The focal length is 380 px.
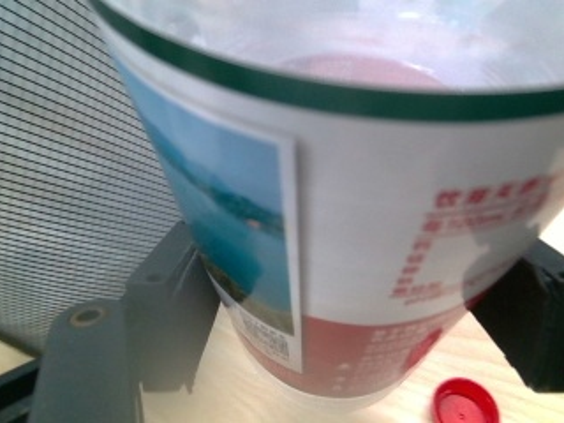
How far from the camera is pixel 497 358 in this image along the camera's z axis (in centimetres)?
21.7

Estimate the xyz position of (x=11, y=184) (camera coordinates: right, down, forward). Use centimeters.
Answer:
(-10.7, -1.1, 15.8)

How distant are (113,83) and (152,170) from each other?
0.151 feet

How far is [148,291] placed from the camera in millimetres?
70

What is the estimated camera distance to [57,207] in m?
0.173

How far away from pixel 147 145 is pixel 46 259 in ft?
0.240

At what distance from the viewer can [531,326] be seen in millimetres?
72

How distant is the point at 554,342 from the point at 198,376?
0.712ft

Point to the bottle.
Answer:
(392, 177)

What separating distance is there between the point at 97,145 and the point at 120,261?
0.231 feet

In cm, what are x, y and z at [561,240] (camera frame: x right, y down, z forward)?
(20.2, 2.1, 26.3)

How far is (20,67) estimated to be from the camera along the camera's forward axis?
0.138 m

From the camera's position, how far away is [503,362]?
215 mm

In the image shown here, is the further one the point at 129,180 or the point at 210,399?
the point at 210,399

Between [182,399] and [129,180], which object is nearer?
[129,180]

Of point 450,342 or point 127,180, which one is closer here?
point 127,180

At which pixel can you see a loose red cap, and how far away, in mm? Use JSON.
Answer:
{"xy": [464, 402], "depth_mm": 202}

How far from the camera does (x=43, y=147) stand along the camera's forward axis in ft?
0.510

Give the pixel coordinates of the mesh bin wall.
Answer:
(20, 159)

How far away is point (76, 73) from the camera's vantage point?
148 millimetres
